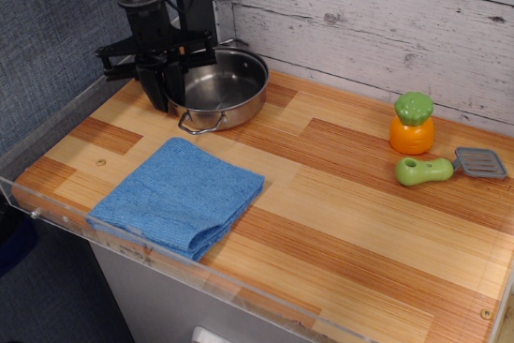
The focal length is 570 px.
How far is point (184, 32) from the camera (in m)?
0.511
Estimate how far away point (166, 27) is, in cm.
48.5
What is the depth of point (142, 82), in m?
0.508
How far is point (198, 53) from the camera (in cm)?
51.7
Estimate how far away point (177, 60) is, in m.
0.504
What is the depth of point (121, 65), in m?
0.512
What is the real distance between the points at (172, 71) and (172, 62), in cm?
0.9
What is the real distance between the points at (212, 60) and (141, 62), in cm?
6.3
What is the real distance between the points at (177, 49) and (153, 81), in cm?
3.6
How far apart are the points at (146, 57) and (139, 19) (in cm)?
4.7
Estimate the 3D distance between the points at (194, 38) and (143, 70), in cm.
5.3
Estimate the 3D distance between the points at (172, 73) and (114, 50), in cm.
5.3
